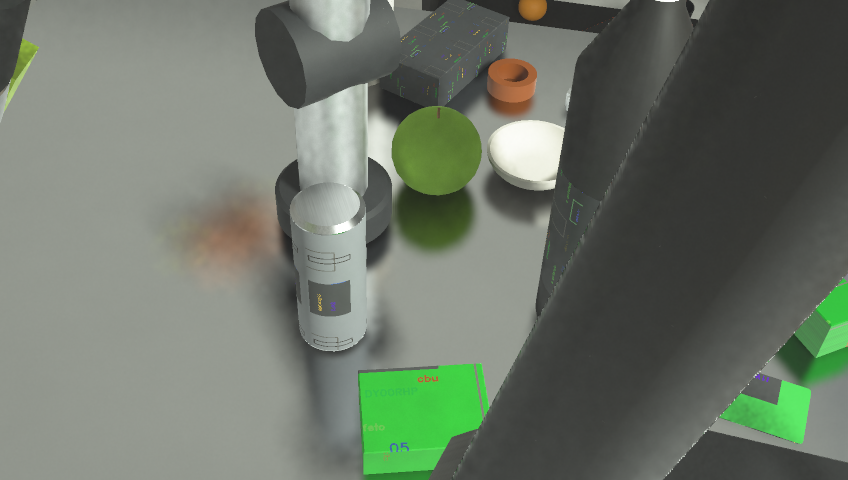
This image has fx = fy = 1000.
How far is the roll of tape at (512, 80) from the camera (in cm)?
100.0
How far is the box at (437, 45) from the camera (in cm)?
103.9
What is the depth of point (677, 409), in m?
0.32
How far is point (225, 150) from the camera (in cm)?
94.2
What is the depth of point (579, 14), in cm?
235.7
